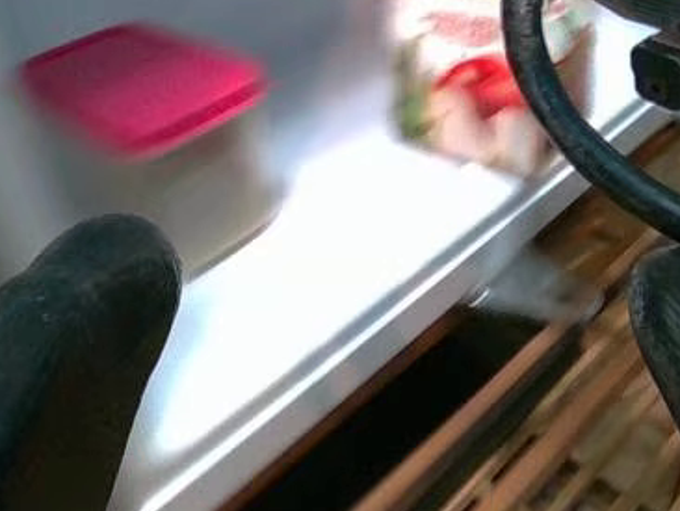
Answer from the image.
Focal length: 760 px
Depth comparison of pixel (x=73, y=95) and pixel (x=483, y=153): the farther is pixel (x=483, y=153).
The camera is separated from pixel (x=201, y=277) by 28.1 cm.
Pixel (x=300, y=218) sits 30.5 cm from the camera.
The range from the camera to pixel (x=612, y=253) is 33.9 cm.
